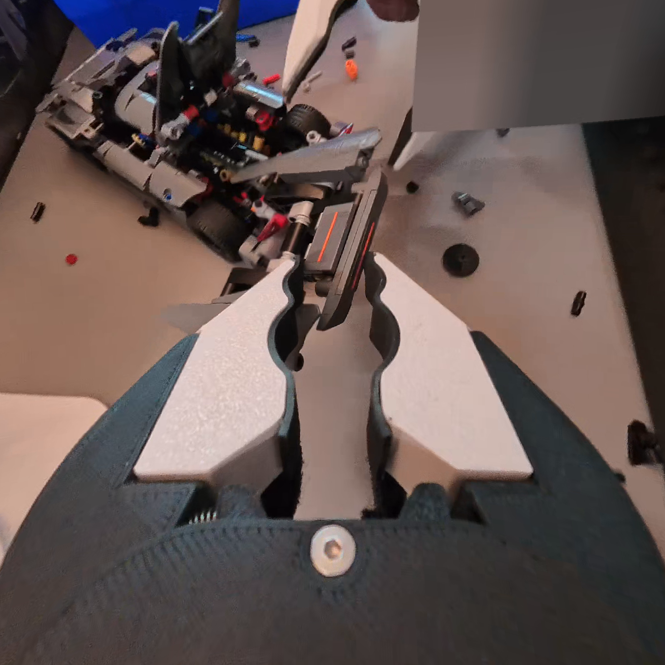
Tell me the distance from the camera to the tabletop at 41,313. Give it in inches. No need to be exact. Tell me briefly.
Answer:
11 inches from the camera.
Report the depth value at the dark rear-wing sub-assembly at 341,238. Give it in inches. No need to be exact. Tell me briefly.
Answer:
Looks like 6 inches.
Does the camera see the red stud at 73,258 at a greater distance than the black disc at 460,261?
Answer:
yes
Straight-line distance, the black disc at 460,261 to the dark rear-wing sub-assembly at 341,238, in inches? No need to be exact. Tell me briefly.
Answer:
My estimate is 5 inches.
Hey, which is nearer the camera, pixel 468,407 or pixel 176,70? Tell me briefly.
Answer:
Pixel 468,407 is closer.
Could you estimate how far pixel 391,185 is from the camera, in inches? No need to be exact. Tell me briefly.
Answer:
Pixel 391,185 sits about 11 inches away.
